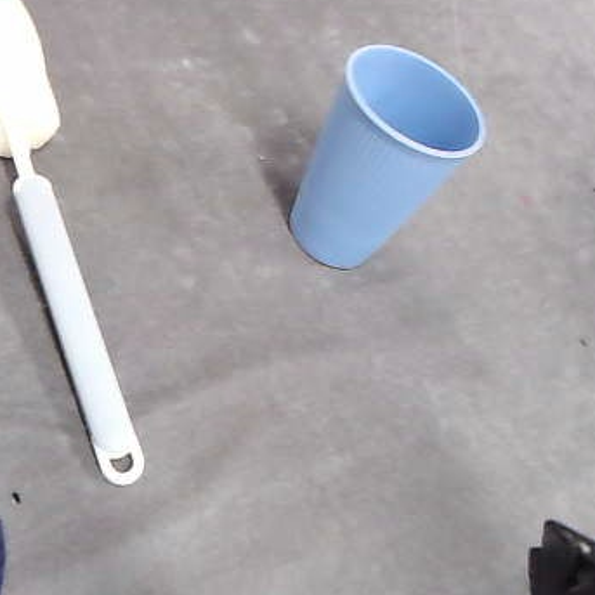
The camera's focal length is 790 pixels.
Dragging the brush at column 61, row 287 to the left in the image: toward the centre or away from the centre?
Away from the centre.
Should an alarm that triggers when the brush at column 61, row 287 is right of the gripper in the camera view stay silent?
Yes.
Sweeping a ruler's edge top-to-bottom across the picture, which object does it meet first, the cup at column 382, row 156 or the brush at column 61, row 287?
The cup.
